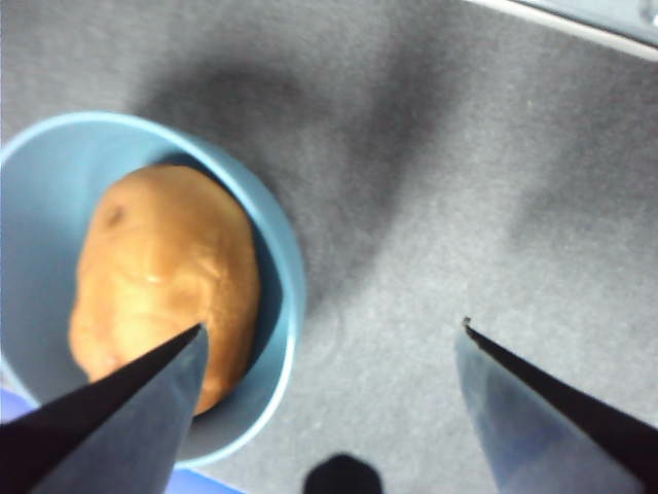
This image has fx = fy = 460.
### Pushing it toward the image centre, which direction does the potato go: right or left?
Right.

### If the gripper was sweeping rightward in the camera view to line up with the potato and stopped now, which describes its error, overshot or stopped short?
Overshot.

